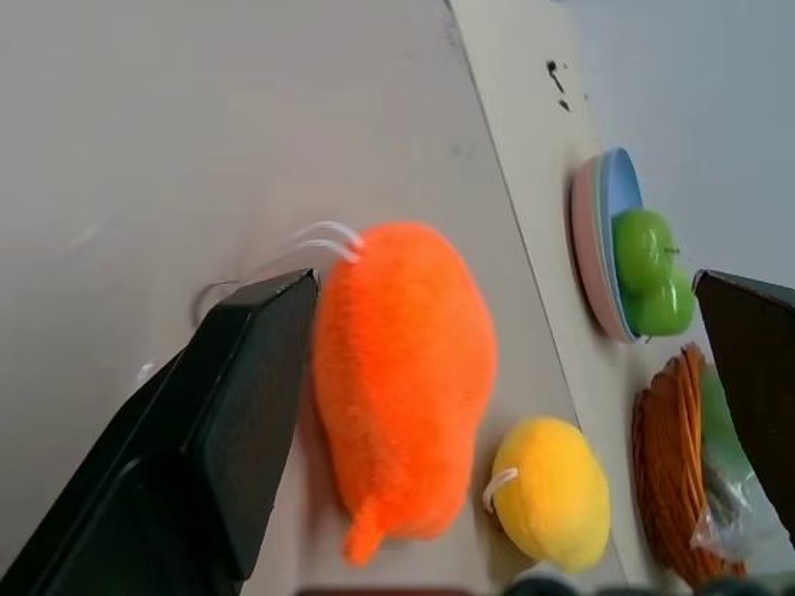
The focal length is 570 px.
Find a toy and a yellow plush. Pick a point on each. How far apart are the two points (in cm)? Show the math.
Toy: at (406, 337), depth ~ 16.3 cm
Yellow plush: at (549, 492), depth ~ 25.1 cm
Difference across the image ~ 9.9 cm
Depth difference = 25.1 - 16.3 = 8.8 cm
Distance = sqrt(difference across the image**2 + depth difference**2) = sqrt(9.9**2 + 8.8**2) = 13.2 cm
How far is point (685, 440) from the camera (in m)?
0.45
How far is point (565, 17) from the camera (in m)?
0.69
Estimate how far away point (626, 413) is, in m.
0.53
